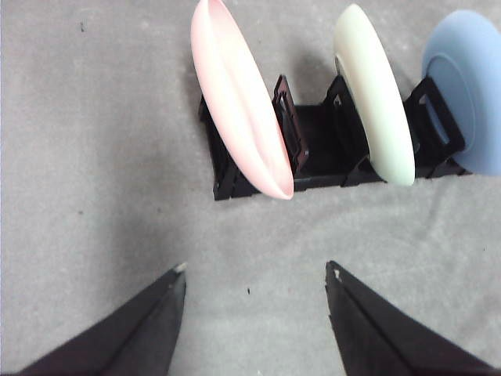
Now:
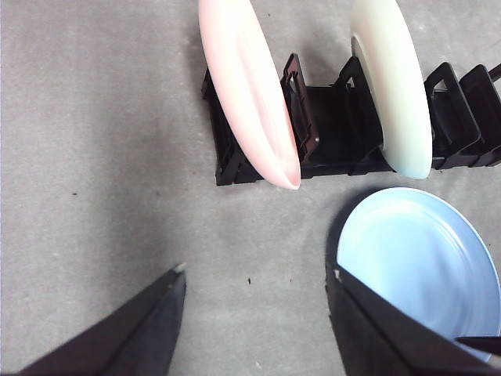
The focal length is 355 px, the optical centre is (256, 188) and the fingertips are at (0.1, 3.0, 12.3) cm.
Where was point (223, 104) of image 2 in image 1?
[216, 123]
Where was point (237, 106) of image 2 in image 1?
[228, 121]
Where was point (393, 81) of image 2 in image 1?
[372, 95]
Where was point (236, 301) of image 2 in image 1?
[236, 311]
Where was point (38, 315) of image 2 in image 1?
[47, 328]
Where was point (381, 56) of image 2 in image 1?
[360, 72]
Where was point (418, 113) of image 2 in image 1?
[398, 124]
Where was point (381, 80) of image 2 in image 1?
[362, 95]
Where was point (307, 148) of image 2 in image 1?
[298, 161]
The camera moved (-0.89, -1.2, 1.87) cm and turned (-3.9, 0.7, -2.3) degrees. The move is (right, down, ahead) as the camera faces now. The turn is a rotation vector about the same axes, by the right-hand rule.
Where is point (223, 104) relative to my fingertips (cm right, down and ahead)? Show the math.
In image 1: (216, 123)
Lens distortion: small
Corrected for the turn = (216, 123) rotated by (3.9, -0.7, 2.3) degrees = (214, 96)
Shift in x = 214 - 223 = -9 px, too small to triangulate
Depth by eye ≈ 25.2 cm
Right of the camera = (x - centre x) * depth / focal length = (223 - 256) * 25.2 / 355 = -2.3 cm
Down from the camera = (y - centre y) * depth / focal length = (104 - 188) * 25.2 / 355 = -6.0 cm
From the fingertips = (right, down, depth) - fingertips = (-2.3, -6.0, 25.2) - (0.1, 3.0, 12.3) = (-2.4, -9.0, 12.9) cm
If I closed now, would that point be between the fingertips? no
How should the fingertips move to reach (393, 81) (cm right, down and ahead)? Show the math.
In image 1: (372, 95)
Lens distortion: small
Corrected for the turn = (372, 95) rotated by (3.9, -0.7, 2.3) degrees = (374, 74)
Shift in x = 374 - 393 = -19 px
Pixels from centre = 374 - 256 = 118 px
Depth = (focal length * move right - pixels from centre * move ahead) / shift = (355 * (-0.89) - 118 * 1.87) / (-19) = (-315.95 - 220.66) / (-19) = -536.61 / (-19) = 28.2 cm
Right of the camera = (x - centre x) * depth / focal length = (393 - 256) * 28.2 / 355 = 10.9 cm
Down from the camera = (y - centre y) * depth / focal length = (81 - 188) * 28.2 / 355 = -8.5 cm
From the fingertips = (right, down, depth) - fingertips = (10.9, -8.5, 28.2) - (0.1, 3.0, 12.3) = (10.8, -11.5, 15.9) cm
If I closed now, would that point be between the fingertips? no
